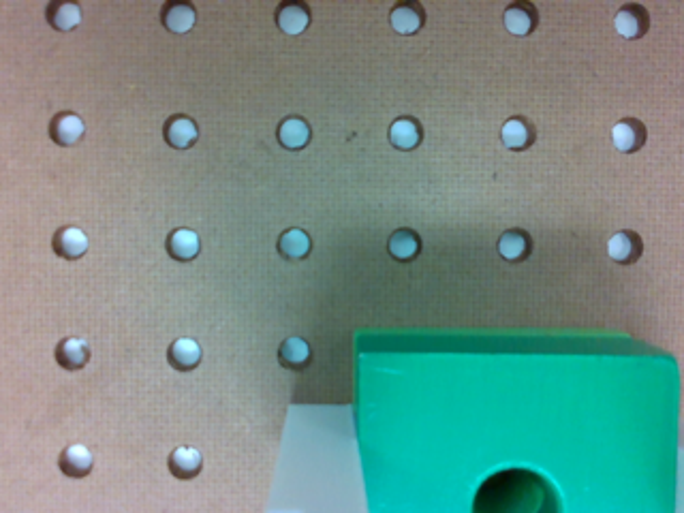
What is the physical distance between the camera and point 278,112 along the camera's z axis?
14.8cm

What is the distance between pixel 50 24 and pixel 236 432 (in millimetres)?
101

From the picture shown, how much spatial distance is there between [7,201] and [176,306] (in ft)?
0.14

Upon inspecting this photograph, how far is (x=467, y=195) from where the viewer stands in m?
0.15

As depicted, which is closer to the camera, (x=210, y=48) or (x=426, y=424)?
(x=426, y=424)

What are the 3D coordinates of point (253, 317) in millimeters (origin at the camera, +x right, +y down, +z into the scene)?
(-21, 14, 151)

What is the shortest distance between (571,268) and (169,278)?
0.09 meters

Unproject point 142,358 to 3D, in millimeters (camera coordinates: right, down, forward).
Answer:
(-46, 24, 152)

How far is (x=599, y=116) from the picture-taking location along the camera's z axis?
150 millimetres

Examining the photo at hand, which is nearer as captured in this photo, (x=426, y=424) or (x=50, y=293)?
(x=426, y=424)

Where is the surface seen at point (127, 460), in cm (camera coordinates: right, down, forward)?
(-5.0, 4.8, 15.3)

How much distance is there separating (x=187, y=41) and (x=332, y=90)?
0.03 m

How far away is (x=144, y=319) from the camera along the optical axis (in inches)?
5.95

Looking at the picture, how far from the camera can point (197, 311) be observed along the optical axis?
151mm

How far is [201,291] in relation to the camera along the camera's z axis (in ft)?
0.49

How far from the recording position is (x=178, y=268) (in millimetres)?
150

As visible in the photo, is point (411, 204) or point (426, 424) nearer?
point (426, 424)

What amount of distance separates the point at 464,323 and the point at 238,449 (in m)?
0.06

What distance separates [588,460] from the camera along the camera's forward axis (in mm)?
118

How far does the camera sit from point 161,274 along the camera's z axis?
150 millimetres

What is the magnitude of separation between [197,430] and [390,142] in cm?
8.0
